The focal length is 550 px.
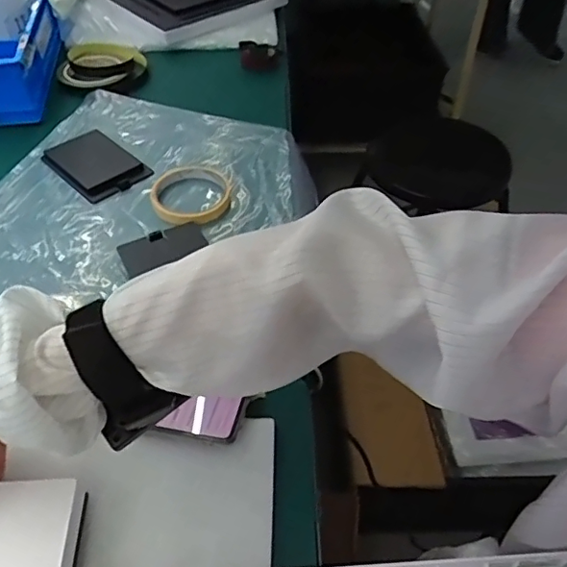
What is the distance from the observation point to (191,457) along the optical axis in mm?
393

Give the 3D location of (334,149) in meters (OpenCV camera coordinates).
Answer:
(0.188, -0.489, 1.996)

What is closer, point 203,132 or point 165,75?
point 203,132

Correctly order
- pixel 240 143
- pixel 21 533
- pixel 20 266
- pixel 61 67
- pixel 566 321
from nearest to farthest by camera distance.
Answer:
pixel 566 321 < pixel 21 533 < pixel 20 266 < pixel 240 143 < pixel 61 67

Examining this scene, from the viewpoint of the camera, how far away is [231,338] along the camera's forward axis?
0.948ft

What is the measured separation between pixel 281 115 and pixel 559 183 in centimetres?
86.6

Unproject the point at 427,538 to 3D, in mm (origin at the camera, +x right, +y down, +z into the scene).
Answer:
(287, 510, 1094)

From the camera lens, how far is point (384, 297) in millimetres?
279

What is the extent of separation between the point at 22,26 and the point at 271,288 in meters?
0.697

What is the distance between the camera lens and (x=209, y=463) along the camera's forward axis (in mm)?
393

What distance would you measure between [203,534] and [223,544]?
0.015 meters

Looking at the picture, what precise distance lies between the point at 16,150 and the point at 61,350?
50.5cm

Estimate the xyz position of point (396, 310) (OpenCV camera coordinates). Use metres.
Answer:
(0.057, 0.014, 0.278)

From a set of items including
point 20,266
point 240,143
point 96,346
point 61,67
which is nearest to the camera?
point 96,346

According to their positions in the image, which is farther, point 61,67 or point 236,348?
point 61,67

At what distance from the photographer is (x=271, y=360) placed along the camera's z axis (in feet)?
1.008

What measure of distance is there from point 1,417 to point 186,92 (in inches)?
24.06

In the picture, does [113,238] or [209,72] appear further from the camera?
[209,72]

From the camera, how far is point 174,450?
1.291 ft

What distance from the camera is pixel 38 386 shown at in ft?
0.928

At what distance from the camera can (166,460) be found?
1.282 ft

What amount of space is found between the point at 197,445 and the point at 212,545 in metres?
0.067

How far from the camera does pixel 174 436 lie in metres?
0.396
